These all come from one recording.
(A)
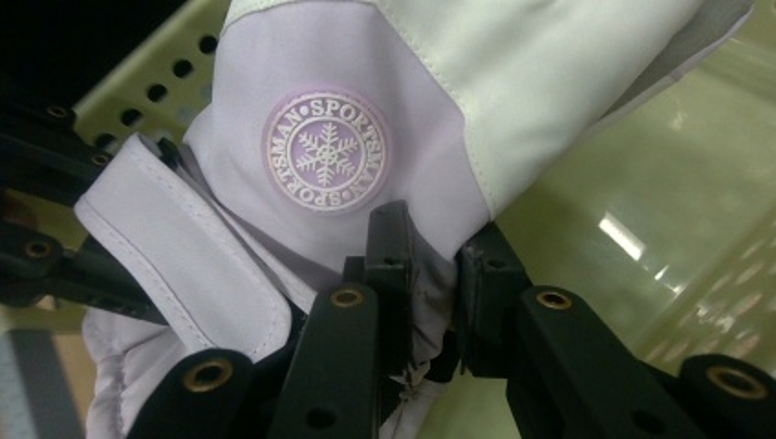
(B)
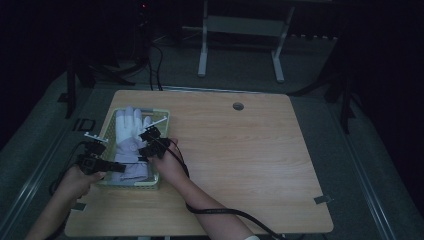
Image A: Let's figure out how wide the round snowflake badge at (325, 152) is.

1.1 inches

